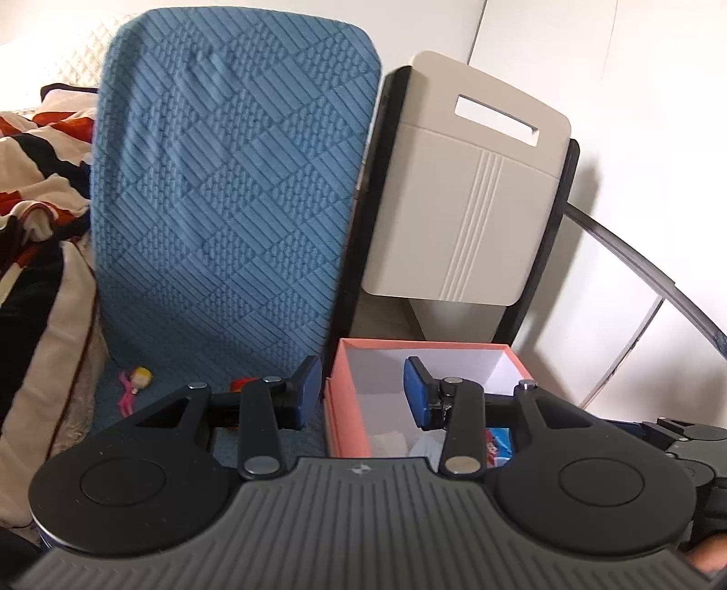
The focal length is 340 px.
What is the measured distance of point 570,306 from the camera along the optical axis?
58.3 cm

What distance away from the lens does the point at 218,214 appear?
1.340ft

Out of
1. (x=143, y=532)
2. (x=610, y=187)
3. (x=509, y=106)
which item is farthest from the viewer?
(x=610, y=187)

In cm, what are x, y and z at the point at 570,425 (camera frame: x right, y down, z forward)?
(5.4, 3.7, 7.3)

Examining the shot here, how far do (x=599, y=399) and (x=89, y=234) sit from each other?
924 mm

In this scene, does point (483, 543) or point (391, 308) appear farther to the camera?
point (391, 308)

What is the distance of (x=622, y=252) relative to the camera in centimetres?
47.2

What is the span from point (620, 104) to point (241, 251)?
2.351 ft

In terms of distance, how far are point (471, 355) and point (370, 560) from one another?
0.560 meters

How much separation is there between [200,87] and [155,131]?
8.2 centimetres

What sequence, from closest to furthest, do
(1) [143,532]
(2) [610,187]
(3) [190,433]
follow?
(1) [143,532] < (3) [190,433] < (2) [610,187]

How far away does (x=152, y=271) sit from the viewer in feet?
1.364

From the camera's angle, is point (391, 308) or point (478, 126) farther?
point (391, 308)

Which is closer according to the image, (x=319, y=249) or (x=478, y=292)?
(x=319, y=249)

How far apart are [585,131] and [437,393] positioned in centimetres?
71.8

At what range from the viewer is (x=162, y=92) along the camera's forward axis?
1.065 ft

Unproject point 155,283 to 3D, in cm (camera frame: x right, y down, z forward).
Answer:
(-29.6, -0.4, 42.3)

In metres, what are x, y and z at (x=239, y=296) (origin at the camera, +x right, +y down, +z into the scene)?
(-0.174, 0.013, 0.458)

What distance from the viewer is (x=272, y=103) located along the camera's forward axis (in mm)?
362

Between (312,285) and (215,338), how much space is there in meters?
0.176

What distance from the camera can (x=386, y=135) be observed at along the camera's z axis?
0.406 meters

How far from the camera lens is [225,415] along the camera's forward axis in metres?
0.087

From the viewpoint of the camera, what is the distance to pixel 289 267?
17.73 inches
